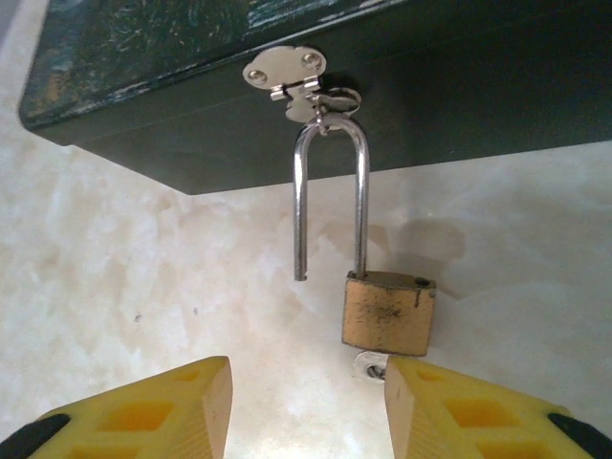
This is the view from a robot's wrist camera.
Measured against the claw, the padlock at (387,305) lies right.
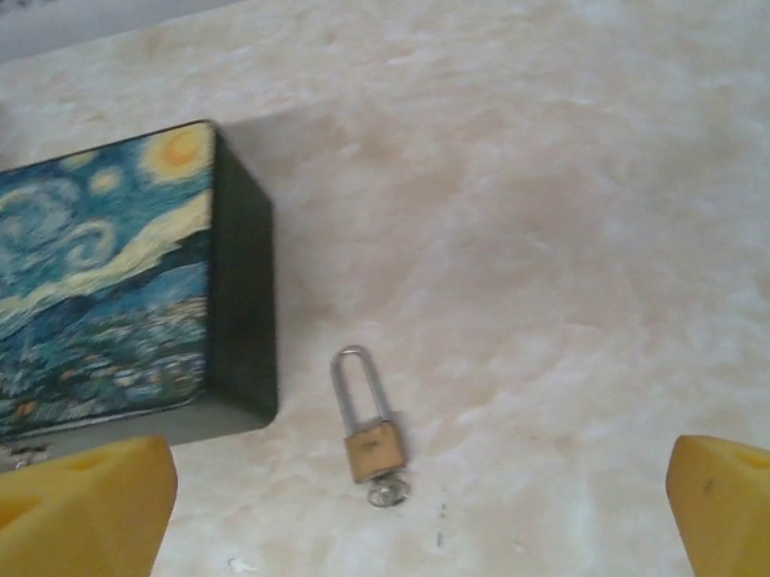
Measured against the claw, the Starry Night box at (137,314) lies left.
